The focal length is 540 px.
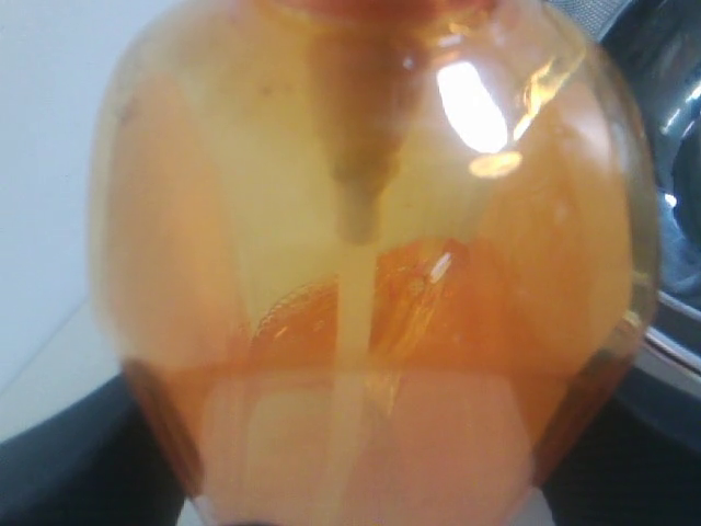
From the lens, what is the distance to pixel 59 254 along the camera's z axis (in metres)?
0.436

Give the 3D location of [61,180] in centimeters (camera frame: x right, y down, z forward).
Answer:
(-20.9, -4.3, 39.8)

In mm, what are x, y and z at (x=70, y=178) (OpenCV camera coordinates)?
(-203, -44, 398)

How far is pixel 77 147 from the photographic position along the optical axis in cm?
38.7

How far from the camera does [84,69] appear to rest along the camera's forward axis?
1.172 ft

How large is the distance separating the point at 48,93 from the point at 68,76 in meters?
0.018

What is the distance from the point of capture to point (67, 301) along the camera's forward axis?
46.9 centimetres

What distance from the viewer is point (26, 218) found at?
0.405 meters

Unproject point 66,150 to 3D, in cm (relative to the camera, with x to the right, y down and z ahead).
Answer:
(-20.0, -6.2, 38.6)

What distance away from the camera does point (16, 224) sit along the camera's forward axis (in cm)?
40.4

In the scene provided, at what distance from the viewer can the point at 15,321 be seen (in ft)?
1.502

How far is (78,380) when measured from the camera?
41.7cm

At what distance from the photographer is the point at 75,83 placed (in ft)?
1.181
